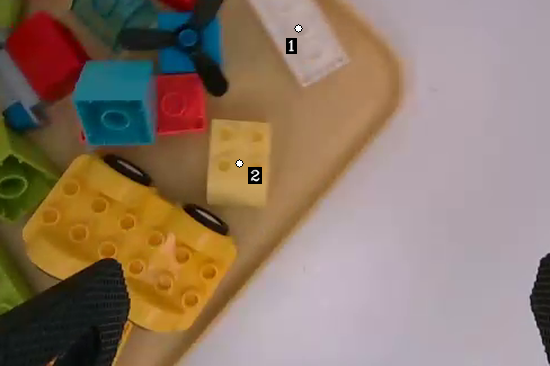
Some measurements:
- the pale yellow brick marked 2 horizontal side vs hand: left
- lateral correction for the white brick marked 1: left
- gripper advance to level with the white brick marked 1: 181 millimeters
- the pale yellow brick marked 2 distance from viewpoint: 235 millimeters
